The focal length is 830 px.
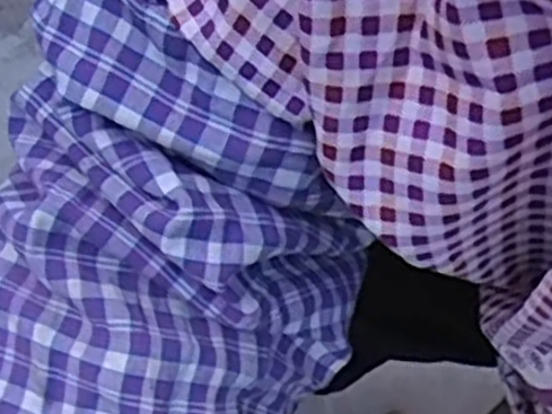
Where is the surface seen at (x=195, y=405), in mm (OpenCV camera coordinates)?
(-26, 64, 264)

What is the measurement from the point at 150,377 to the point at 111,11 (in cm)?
11.0

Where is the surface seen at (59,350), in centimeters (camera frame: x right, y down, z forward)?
(-6.7, 4.4, 25.1)

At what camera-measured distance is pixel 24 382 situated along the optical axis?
255 millimetres

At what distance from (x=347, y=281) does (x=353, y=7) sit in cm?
13.7

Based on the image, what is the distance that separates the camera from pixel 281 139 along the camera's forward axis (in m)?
0.240

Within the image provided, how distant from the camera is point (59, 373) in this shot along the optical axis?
0.826 ft

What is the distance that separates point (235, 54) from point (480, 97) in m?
0.068

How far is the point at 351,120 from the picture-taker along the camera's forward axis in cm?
21.0

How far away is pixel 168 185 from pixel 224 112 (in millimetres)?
26

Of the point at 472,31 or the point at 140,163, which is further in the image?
the point at 140,163

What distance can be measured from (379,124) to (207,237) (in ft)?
0.204

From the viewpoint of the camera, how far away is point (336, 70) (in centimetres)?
20.3

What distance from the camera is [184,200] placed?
0.240 m

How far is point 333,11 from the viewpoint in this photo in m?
0.196

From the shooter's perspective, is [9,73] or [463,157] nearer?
[463,157]

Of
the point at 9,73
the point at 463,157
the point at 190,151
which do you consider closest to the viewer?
the point at 463,157

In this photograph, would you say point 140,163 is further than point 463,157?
Yes

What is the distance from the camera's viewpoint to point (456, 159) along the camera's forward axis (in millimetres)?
201

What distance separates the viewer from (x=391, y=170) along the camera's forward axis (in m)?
0.215

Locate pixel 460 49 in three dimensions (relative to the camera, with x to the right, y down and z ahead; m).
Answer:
(0.037, -0.032, 0.184)

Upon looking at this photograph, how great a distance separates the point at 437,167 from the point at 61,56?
0.375ft

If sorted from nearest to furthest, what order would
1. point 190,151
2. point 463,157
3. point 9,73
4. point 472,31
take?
point 472,31
point 463,157
point 190,151
point 9,73
